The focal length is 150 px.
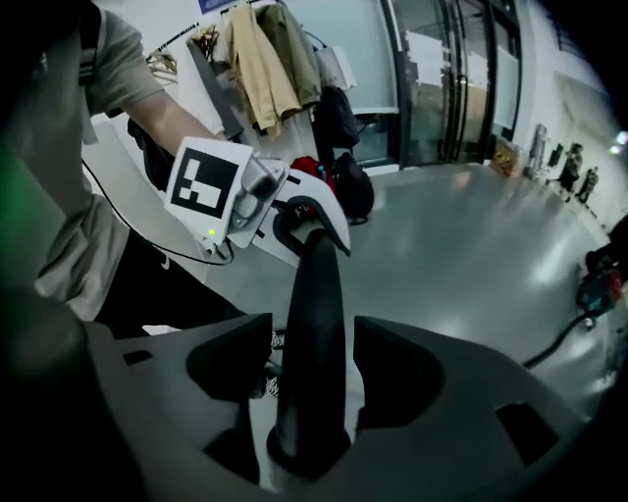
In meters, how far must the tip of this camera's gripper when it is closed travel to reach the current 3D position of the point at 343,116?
0.937

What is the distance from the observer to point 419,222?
3.199 feet

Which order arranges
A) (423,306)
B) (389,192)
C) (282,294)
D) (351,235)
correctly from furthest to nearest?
(389,192) > (351,235) > (282,294) > (423,306)

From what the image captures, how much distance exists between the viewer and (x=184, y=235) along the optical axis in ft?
4.327

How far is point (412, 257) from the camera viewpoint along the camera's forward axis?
814 millimetres

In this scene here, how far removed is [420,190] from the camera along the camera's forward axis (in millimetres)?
1203

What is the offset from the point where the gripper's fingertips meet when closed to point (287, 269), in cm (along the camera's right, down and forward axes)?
(-14.2, 10.4, 85.1)

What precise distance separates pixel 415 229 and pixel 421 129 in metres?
1.272

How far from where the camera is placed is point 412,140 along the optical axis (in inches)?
49.34

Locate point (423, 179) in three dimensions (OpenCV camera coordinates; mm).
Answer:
(1230, -707, 1302)

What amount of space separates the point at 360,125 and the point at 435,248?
1322 millimetres

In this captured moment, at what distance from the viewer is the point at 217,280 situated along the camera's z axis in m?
1.018

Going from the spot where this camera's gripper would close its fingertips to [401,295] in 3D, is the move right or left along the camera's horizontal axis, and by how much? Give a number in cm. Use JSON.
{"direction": "right", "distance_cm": 49.6}

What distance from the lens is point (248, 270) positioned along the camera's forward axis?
1.018 m

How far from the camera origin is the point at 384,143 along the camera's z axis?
4.413 feet

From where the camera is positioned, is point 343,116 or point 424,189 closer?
point 343,116

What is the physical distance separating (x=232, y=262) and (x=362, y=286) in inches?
38.09

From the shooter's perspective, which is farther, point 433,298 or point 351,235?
point 351,235

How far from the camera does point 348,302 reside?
0.742 meters

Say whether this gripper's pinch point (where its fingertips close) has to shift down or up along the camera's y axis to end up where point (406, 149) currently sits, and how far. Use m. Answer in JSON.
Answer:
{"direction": "up", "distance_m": 1.108}

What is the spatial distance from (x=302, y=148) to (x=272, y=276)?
96.4 cm

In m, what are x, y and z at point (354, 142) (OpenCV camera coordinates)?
(0.258, -0.589, 0.736)

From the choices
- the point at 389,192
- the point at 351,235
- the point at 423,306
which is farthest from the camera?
the point at 389,192

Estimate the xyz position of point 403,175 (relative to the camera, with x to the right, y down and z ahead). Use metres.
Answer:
(1.057, -0.789, 1.418)

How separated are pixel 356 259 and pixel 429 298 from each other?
1.549ft

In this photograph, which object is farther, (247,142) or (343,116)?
(247,142)

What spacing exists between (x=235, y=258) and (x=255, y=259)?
205 mm
